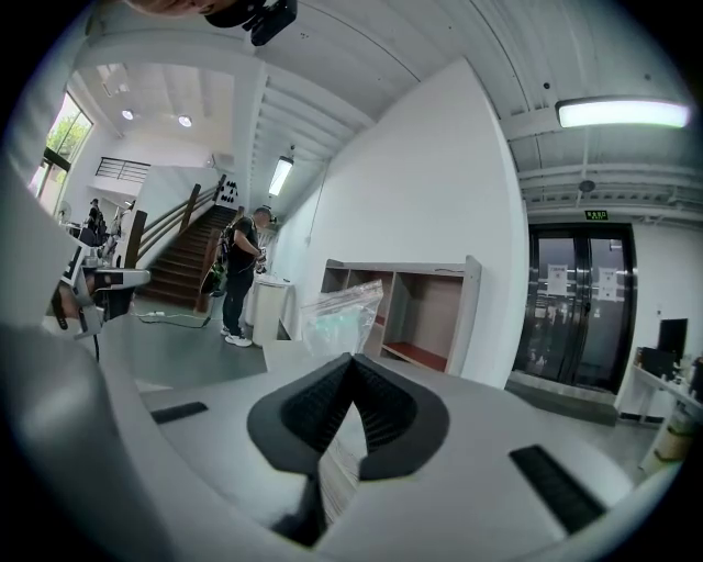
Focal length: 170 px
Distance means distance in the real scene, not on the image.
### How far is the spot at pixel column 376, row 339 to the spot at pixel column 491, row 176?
86.7cm

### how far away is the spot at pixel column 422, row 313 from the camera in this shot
61.7cm

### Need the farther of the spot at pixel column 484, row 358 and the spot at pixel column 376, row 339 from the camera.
The spot at pixel column 376, row 339

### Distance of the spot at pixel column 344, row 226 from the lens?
134.0cm

